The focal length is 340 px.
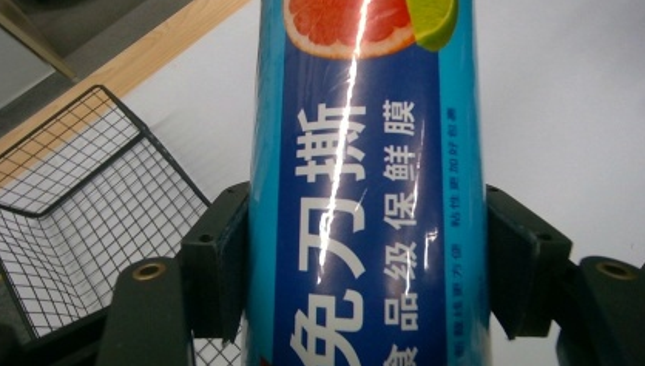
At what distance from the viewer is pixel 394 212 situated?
0.212ft

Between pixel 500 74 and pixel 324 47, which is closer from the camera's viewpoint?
pixel 324 47

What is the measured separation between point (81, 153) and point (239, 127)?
0.601 ft

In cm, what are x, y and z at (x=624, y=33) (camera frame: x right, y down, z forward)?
(31.1, -15.4, 34.2)

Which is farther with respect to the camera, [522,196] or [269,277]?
[522,196]

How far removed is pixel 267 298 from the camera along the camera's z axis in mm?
69

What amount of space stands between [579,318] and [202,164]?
13.22 inches

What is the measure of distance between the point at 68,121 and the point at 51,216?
0.117m

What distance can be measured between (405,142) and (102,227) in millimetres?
363

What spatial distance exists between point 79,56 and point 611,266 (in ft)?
5.695

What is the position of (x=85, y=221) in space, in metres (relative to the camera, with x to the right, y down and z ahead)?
(-0.243, 0.040, 0.340)

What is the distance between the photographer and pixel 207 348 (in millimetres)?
277

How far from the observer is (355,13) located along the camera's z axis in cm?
7.0

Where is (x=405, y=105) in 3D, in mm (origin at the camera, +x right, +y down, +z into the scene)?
(17, -16, 68)

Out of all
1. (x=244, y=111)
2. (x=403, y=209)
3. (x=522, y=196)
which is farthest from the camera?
(x=244, y=111)

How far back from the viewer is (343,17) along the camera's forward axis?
0.070 meters

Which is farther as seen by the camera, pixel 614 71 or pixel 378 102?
pixel 614 71

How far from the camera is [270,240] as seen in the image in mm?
70

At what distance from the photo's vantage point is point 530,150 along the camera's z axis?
30.6 cm

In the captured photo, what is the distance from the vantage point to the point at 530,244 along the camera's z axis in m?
0.069

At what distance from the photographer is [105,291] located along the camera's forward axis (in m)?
0.309

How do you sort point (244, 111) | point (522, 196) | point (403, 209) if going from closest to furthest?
point (403, 209) < point (522, 196) < point (244, 111)
